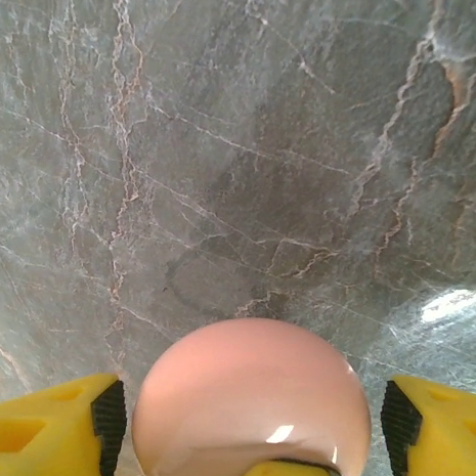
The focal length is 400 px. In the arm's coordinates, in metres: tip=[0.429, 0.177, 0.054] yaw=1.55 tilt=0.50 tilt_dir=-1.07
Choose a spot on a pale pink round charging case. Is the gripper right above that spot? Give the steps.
Pale pink round charging case: at (251, 404)
Going straight down, the gripper lands at: (303, 297)
Offset right in the picture ≈ 0.005 m (measured in the arm's xy plane; from this camera angle, the point appears left of the landing spot)
Offset up in the picture ≈ 0.019 m (measured in the arm's xy plane; from this camera angle, the point appears below the landing spot)
Picture right, in the arm's axes = (cos(yaw), sin(yaw)) = (cos(1.55), sin(1.55)) = (0.021, 1.000)
Picture up, in the arm's axes = (-sin(yaw), cos(yaw)) = (-1.000, 0.021)
Move = offset right * picture right + offset up * picture up = 0.005 * (0.021, 1.000) + 0.019 * (-1.000, 0.021) = (-0.019, 0.005) m
Target = tip + move = (0.429, 0.177) + (-0.019, 0.005) = (0.410, 0.182) m
Length of the move = sqrt((-0.019)^2 + 0.005^2) = 0.01965 m
Lined up (within 0.02 m)? 0.01965 < 0.02, so yes
